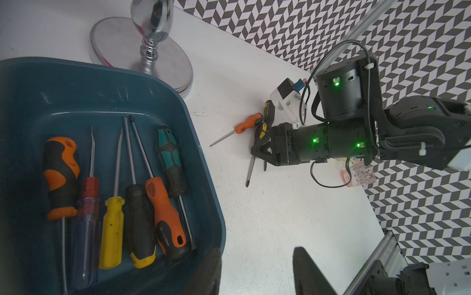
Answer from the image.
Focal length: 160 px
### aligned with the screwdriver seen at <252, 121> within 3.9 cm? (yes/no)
yes

